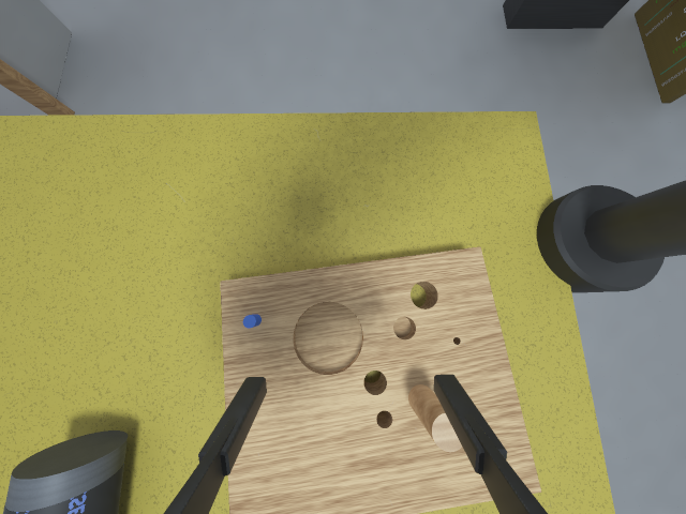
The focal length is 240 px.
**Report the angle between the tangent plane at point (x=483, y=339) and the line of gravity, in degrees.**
90

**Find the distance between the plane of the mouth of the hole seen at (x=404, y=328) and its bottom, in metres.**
0.012

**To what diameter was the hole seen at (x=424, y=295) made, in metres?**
0.020

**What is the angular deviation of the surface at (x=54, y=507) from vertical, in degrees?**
57

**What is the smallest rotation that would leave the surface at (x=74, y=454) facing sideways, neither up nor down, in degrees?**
0

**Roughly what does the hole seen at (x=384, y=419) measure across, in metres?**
0.011

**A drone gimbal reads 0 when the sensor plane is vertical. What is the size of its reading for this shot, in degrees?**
79

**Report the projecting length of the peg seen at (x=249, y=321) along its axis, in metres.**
0.011

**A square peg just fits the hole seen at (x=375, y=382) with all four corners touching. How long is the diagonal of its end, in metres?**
0.016

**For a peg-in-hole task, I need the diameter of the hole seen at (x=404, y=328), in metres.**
0.016

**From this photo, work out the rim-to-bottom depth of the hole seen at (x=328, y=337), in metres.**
0.008

